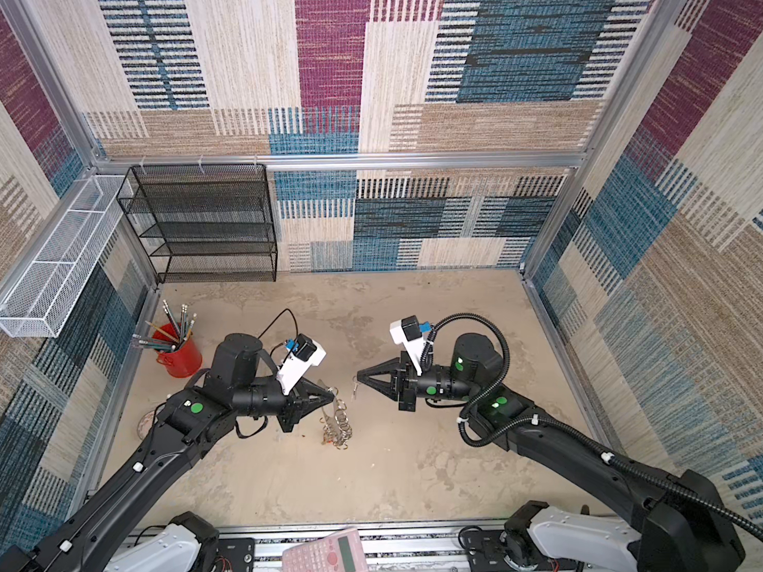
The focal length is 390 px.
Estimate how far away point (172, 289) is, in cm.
120.9
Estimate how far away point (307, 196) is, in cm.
106.2
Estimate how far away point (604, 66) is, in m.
0.819
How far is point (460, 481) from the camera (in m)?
0.843
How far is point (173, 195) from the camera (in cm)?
104.3
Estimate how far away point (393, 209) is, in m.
1.103
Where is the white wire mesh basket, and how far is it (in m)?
(35, 304), 0.713 m
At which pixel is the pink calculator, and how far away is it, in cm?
(338, 558), 73.9 cm
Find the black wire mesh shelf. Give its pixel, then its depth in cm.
(215, 222), 111.5 cm
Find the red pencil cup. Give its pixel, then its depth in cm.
(179, 352), 91.9 cm
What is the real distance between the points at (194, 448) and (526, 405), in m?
0.478
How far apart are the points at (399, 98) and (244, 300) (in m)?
0.672
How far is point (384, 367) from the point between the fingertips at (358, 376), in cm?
5.2
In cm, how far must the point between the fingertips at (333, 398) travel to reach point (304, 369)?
10.6
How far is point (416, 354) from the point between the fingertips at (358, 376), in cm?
11.1
